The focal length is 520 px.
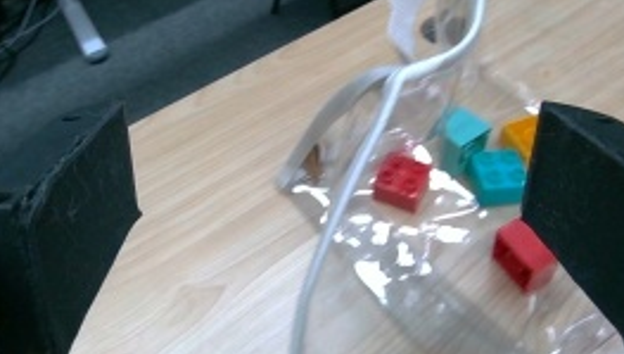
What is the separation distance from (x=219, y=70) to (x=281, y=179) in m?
1.211

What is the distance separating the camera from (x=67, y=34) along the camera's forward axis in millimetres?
1735

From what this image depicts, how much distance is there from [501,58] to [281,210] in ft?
0.780

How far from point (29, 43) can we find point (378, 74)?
1866mm

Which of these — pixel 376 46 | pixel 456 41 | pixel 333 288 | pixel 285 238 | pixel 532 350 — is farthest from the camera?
pixel 376 46

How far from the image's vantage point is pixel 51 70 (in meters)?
1.613

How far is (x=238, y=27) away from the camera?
1.639 metres

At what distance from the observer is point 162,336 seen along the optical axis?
0.314 metres

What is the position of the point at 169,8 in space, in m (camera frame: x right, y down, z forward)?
(-0.502, -0.594, 1.770)

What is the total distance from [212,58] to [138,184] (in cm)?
123.0

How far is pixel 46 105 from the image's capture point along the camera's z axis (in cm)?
150.3

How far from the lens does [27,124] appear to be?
4.793 ft

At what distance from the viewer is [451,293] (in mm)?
313

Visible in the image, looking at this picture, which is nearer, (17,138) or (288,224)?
(288,224)

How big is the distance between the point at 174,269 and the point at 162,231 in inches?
1.32

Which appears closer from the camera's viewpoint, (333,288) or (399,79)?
(399,79)

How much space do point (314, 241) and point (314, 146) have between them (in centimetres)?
6.5

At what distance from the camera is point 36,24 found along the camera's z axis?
177.9cm

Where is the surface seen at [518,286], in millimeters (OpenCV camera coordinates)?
(122, 65, 312)

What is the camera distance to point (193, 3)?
1773mm

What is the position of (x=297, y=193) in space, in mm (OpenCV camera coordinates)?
(-10, 12, 371)

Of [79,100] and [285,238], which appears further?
[79,100]

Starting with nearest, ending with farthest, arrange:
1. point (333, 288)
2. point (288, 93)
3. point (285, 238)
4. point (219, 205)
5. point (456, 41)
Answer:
point (456, 41) → point (333, 288) → point (285, 238) → point (219, 205) → point (288, 93)
